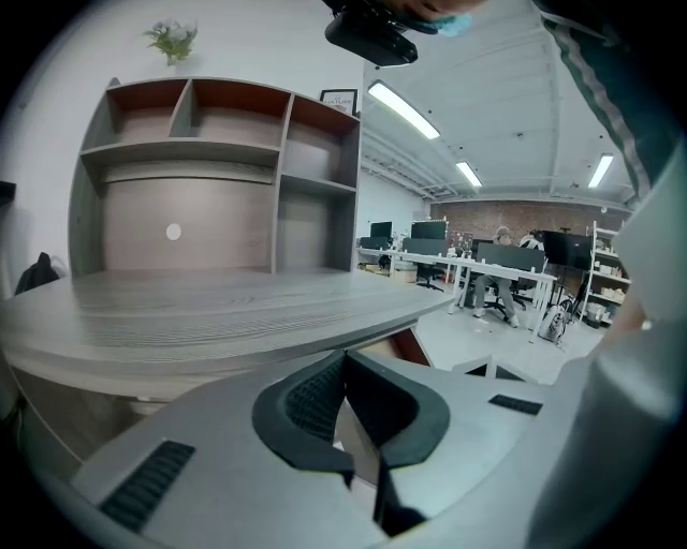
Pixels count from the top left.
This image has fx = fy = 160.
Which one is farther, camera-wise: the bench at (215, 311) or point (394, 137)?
Point (394, 137)
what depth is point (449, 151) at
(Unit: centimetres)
257 centimetres
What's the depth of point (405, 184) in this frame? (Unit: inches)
161 inches
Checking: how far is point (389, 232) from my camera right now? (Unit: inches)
128 inches
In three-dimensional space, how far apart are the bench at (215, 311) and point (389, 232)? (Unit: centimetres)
337 centimetres
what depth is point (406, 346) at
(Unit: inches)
13 inches
